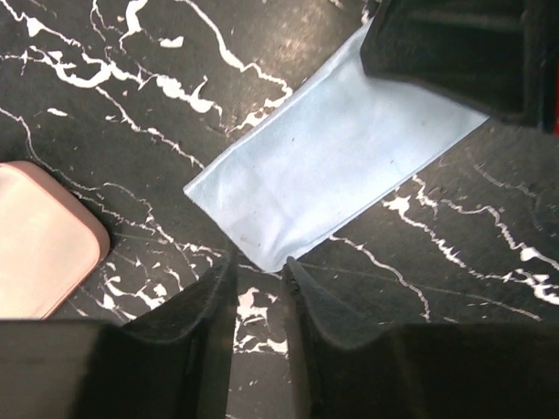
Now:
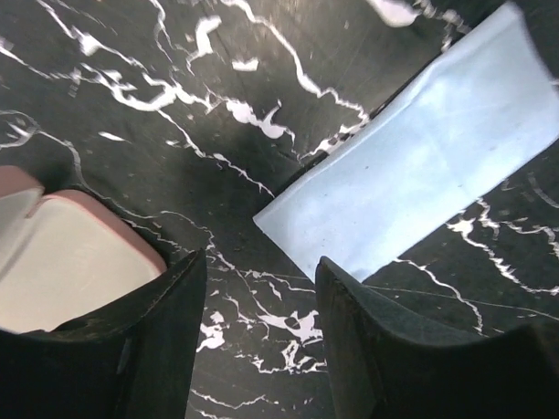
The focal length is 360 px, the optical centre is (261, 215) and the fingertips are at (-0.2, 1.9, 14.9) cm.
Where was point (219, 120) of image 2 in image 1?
[151, 96]
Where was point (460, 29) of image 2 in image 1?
out of view
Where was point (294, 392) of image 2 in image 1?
[239, 372]
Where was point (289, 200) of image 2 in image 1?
[218, 170]
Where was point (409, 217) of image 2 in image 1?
[341, 193]
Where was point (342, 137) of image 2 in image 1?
[267, 111]
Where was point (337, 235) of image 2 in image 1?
[268, 209]
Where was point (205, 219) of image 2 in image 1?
[144, 191]
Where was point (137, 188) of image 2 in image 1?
[81, 161]
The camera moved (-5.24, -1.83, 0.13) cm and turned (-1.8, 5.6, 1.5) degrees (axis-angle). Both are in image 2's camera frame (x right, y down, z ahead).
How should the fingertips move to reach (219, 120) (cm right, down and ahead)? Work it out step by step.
Same point in image 1: (151, 96)
Lens distortion: small
With the camera's turn undone = (151, 96) rotated by (1.8, -5.6, -1.5) degrees = (106, 82)
Shift in x = 106 - 219 = -113 px
Pixels from centre = 106 - 261 = -155 px
Depth = (focal length * move right - pixels from centre * move ahead) / shift = (360 * (-5.24) - (-155) * 0.13) / (-113) = (-1886.4 - (-20.15)) / (-113) = -1866.25 / (-113) = 16.5 cm
Right of the camera = (x - centre x) * depth / focal length = (219 - 261) * 16.5 / 360 = -1.9 cm
Down from the camera = (y - centre y) * depth / focal length = (120 - 215) * 16.5 / 360 = -4.4 cm
Offset = (right, down, depth) - fingertips = (-1.9, -4.4, 16.5) - (-0.2, 1.9, 14.9) = (-1.7, -6.3, 1.6) cm
If I closed now, would that point be between the fingertips? no
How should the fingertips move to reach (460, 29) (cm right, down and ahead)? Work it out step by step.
Same point in image 1: out of view, so can't triangulate
Depth by eye ~ 15.1 cm
Right of the camera ~ 8.5 cm
Down from the camera ~ -8.0 cm
Offset = (right, down, depth) - fingertips = (8.5, -8.0, 15.1) - (-0.2, 1.9, 14.9) = (8.7, -9.9, 0.2) cm
If I closed now, would that point be between the fingertips? no
